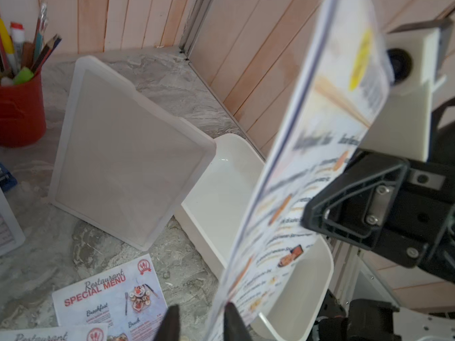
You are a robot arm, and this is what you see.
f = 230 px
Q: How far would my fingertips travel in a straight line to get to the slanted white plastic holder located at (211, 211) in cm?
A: 37.0 cm.
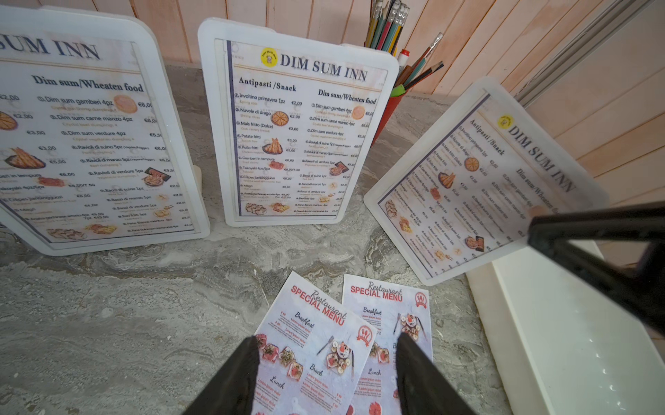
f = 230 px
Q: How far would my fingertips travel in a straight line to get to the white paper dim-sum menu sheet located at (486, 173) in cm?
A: 25.2 cm.
